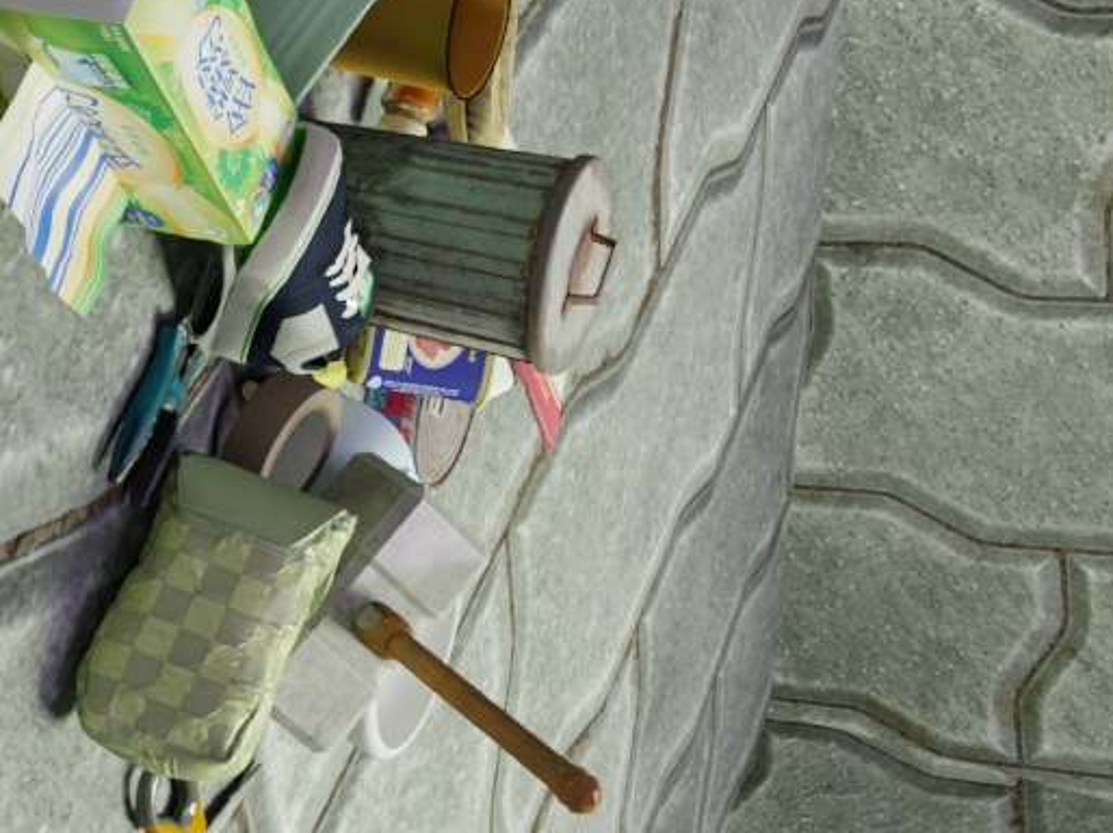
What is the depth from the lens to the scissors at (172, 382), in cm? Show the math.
Edges: (192, 243), (124, 486)
Physical size across the line of sight ≈ 13.9 cm
Size in pixels = √((192 - 124)² + (486 - 243)²) = 252 px
Focal length ≈ 1990 px
Distance = focal length · physical size / size in pixels = 1990 · 13.9 / 252 = 109.8 cm
